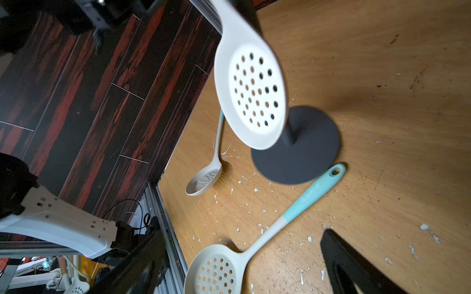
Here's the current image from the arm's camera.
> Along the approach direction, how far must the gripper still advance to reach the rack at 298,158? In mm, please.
approximately 177 mm
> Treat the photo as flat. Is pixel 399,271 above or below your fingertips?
below
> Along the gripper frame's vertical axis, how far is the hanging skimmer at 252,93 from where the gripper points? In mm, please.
up: 56 mm
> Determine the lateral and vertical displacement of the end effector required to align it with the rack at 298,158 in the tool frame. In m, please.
right: 0.099 m and down: 0.054 m
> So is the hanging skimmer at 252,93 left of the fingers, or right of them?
right
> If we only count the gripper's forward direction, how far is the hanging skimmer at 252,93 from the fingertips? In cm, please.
approximately 11.7 cm
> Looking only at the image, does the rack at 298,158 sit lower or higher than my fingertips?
higher
